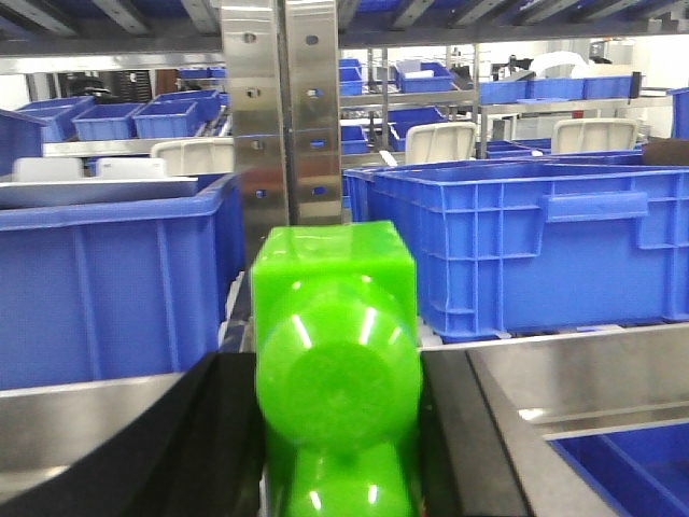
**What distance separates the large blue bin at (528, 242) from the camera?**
52.7 cm or so.

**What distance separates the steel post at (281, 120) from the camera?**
50.4 cm or so.

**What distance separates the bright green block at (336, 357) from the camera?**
8.5 cm or so.

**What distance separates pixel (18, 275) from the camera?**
41.3 cm or so.

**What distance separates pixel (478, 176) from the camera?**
98.4 cm or so.

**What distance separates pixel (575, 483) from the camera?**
7.0 cm or so.

